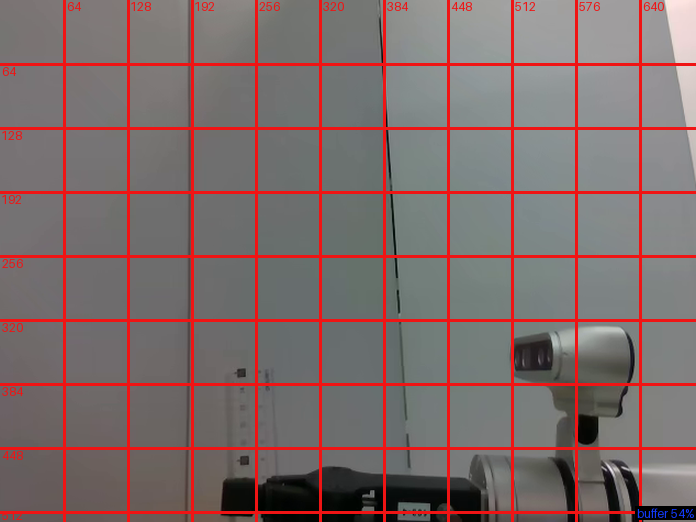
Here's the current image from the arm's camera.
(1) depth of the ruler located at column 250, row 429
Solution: around 68.5 centimetres
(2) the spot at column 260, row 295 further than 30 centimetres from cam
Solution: yes
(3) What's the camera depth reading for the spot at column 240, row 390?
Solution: around 68.2 centimetres
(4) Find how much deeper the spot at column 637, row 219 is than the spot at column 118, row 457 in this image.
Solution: around 29.2 centimetres
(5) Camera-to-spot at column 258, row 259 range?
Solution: around 73.4 centimetres
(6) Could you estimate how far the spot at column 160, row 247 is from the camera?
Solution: around 62.2 centimetres
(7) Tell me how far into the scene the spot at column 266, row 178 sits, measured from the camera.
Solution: around 76.9 centimetres
